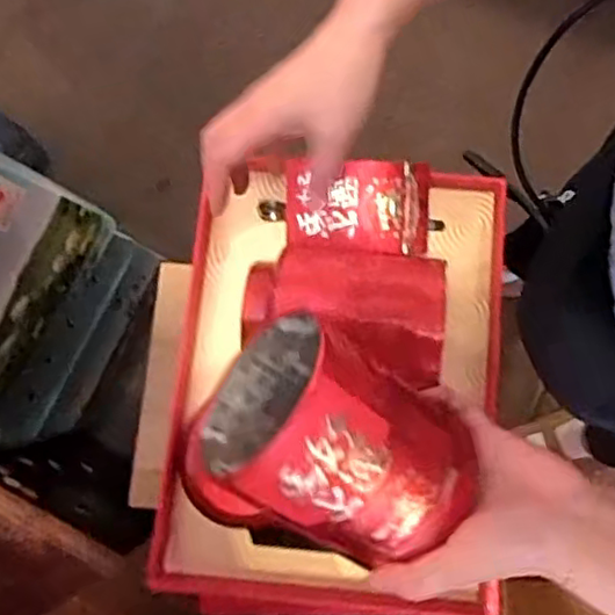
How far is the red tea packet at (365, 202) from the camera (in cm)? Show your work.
Edges: (285, 201), (428, 212)
Actual span ≈ 11.2 cm
Apparent span = √((428 - 285)² + (212 - 201)²) = 143 px
Focal length ≈ 720 px
Distance from the camera = focal length · actual span / apparent span = 720 · 11.2 / 143 = 56.4 cm
